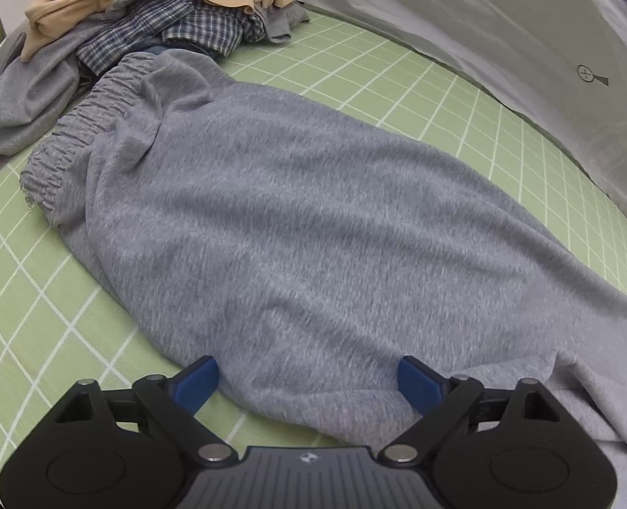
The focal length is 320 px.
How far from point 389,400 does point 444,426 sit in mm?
68

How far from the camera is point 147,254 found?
0.466 ft

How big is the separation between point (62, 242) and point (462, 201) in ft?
0.94

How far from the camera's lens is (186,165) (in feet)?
0.62

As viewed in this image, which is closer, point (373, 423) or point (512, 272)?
point (373, 423)

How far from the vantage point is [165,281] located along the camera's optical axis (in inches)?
5.73

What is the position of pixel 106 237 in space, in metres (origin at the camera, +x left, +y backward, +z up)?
(0.105, -0.135, 0.011)

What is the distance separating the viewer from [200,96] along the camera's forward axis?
8.64 inches

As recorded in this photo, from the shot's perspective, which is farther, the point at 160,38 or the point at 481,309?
the point at 160,38

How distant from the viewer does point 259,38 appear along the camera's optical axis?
303mm

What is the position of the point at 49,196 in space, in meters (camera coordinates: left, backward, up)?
(0.169, -0.148, 0.043)

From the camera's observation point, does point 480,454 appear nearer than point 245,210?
Yes

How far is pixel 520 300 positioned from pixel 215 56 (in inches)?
14.11

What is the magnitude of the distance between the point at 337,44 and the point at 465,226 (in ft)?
1.00

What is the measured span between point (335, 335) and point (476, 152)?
0.26 metres

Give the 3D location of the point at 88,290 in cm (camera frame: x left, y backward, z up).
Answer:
(13.9, -15.7, -1.8)

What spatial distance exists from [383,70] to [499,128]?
16.0 centimetres

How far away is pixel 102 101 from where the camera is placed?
0.583ft

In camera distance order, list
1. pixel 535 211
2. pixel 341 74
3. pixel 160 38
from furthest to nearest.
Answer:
pixel 341 74 > pixel 535 211 > pixel 160 38

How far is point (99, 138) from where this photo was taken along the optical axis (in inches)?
6.29

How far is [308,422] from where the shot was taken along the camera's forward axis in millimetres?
123

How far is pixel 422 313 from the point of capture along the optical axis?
173 millimetres

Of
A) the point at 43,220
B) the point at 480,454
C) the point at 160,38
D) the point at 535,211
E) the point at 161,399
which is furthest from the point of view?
the point at 535,211
